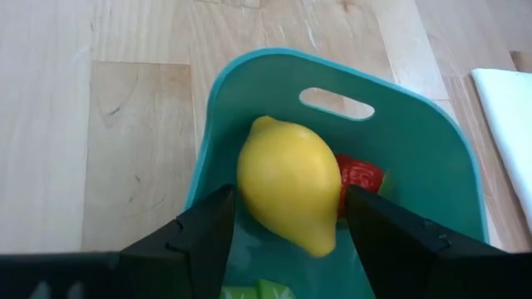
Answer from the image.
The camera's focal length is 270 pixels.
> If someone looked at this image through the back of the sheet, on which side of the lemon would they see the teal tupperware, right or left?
left
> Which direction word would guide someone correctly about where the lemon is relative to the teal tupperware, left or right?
left
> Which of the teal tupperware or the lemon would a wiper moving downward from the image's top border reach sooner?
the teal tupperware
